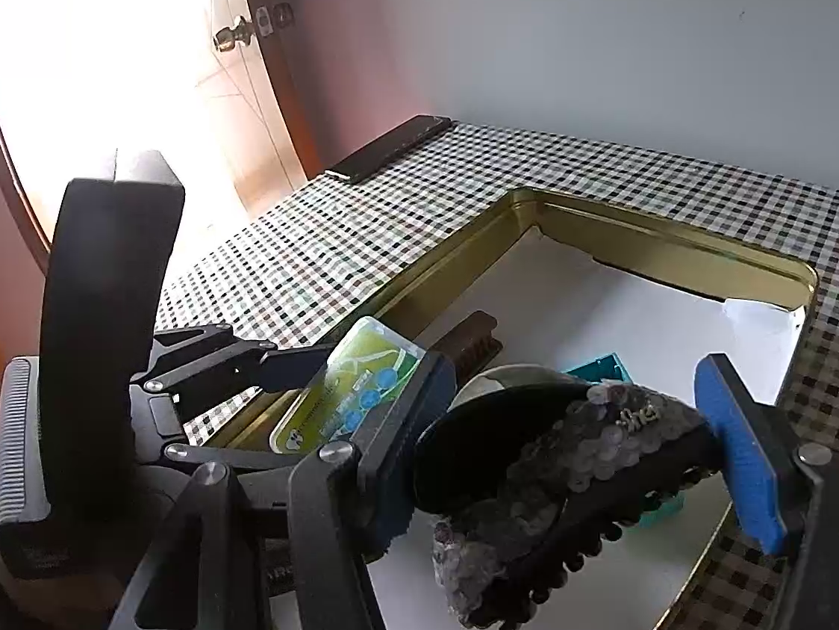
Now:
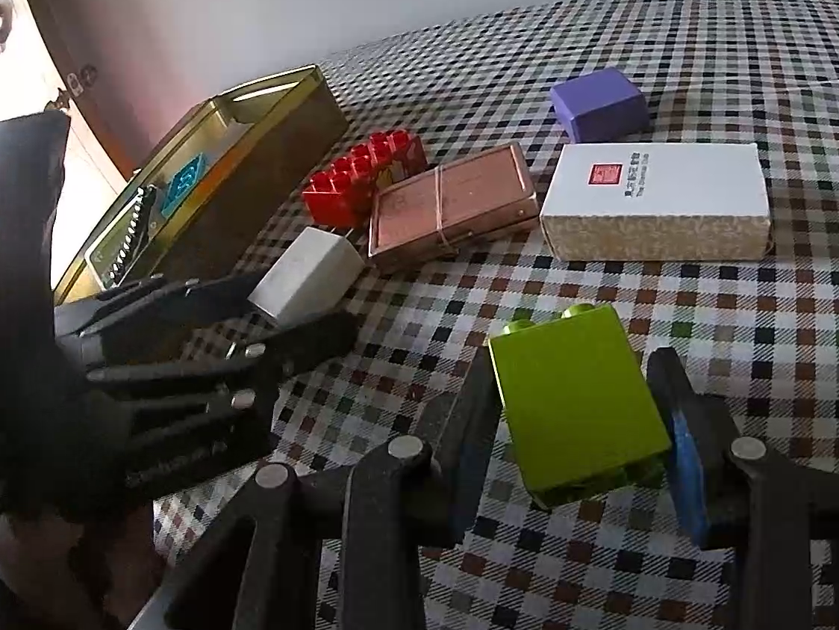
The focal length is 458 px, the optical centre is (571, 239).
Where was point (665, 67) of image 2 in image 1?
out of view
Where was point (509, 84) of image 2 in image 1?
out of view
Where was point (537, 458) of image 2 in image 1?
moved
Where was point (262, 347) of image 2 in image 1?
moved
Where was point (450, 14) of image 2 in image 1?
[830, 177]
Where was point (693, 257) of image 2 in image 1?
out of view
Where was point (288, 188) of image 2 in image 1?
hidden
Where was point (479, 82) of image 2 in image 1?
out of view
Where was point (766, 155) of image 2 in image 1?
out of view
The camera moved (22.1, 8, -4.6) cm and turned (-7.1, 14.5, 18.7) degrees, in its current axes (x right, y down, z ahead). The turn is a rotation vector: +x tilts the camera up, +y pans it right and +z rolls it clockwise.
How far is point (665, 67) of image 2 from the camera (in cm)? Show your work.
Match in image 1: out of view, so can't triangulate
Depth by eye ≈ 25.7 cm
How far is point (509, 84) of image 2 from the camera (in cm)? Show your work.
Match in image 1: out of view, so can't triangulate
Depth by eye ≈ 27.9 cm
